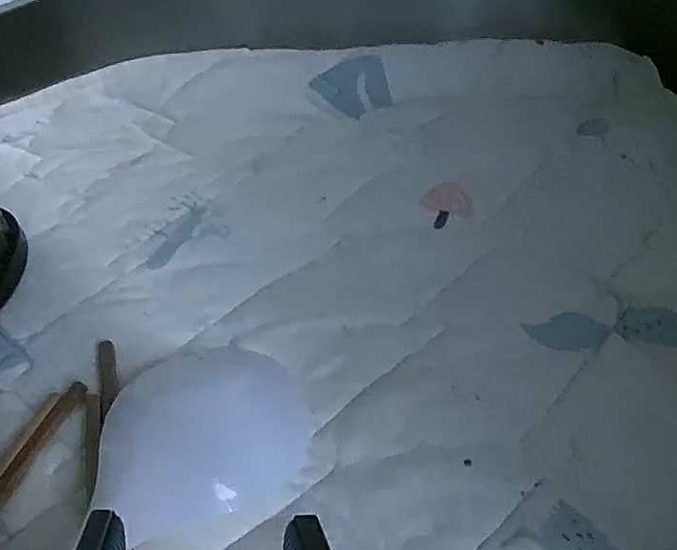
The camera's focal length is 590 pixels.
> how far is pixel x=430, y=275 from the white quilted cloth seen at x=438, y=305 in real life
approx. 18 mm
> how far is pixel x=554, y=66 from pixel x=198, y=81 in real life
approx. 229 mm
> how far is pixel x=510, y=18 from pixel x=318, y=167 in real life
approx. 180 mm
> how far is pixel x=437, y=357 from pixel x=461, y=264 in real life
approx. 54 mm
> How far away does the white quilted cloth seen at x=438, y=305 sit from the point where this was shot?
approx. 256 mm
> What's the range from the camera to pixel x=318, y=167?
approx. 325 mm
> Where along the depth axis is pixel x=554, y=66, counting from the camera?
approx. 352 mm
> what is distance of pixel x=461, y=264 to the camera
approx. 272 mm
